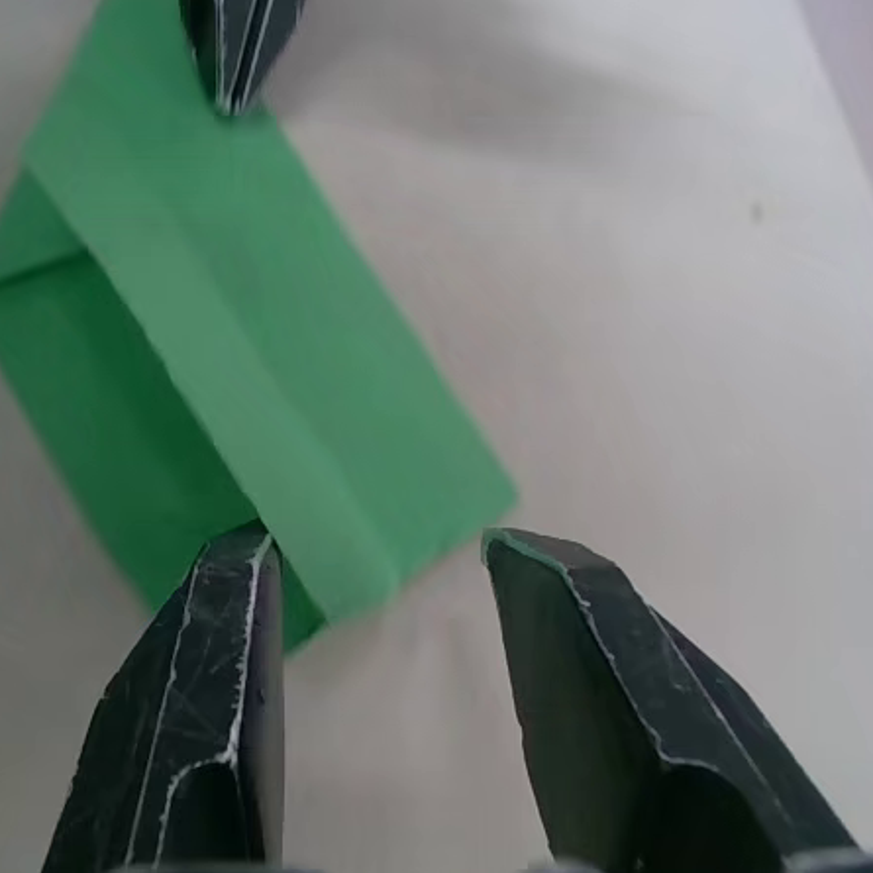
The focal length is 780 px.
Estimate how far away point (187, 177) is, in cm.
13.6
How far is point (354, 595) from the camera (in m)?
0.111
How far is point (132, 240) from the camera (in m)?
0.125
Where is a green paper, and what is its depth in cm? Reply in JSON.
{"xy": [214, 371], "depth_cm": 12.2}
